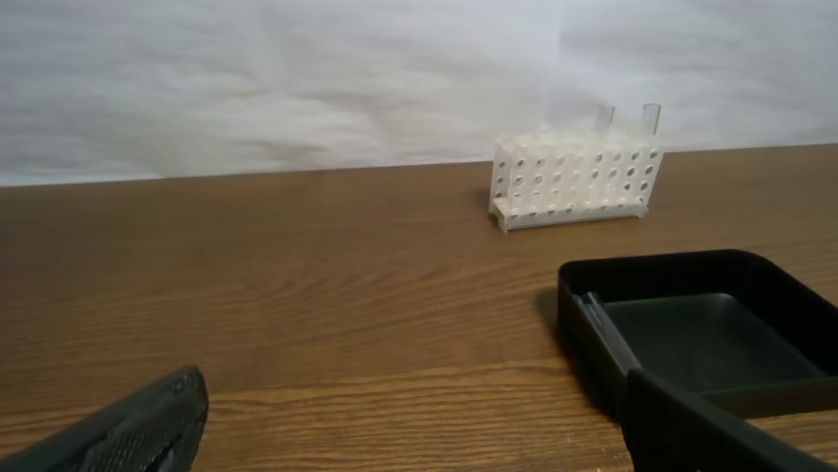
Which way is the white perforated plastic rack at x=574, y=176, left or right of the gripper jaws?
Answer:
right
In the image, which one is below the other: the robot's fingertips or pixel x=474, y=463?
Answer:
pixel x=474, y=463
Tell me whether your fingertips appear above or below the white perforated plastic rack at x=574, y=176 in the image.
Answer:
below
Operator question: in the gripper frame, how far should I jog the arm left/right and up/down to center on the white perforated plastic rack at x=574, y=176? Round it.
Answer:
6 inches to the right, 3 inches down
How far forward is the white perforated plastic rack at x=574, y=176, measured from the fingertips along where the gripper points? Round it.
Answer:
15 inches
